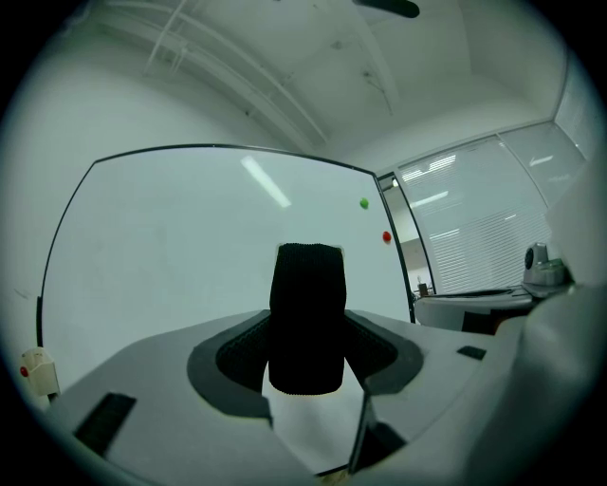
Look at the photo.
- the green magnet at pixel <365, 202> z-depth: 39.3cm
